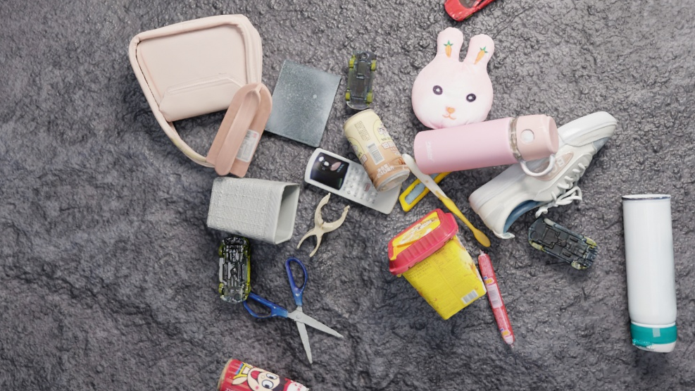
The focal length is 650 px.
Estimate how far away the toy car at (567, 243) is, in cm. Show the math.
Edges: (529, 227), (594, 259)
True size across the view ≈ 10.8 cm
Size in pixels = √((594 - 529)² + (259 - 227)²) = 72 px
Depth = focal length · true size / size in pixels = 650 · 10.8 / 72 = 97.5 cm
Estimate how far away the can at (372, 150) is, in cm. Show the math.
Edges: (355, 114), (397, 186)
True size across the view ≈ 12.7 cm
Size in pixels = √((397 - 355)² + (186 - 114)²) = 83 px
Depth = focal length · true size / size in pixels = 650 · 12.7 / 83 = 99.5 cm
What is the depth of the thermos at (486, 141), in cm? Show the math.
Edges: (414, 152), (558, 135)
True size across the view ≈ 20.6 cm
Size in pixels = √((558 - 414)² + (152 - 135)²) = 145 px
Depth = focal length · true size / size in pixels = 650 · 20.6 / 145 = 92.3 cm
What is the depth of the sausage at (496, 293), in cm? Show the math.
Edges: (481, 252), (510, 345)
True size across the view ≈ 14.7 cm
Size in pixels = √((510 - 481)² + (345 - 252)²) = 97 px
Depth = focal length · true size / size in pixels = 650 · 14.7 / 97 = 98.5 cm
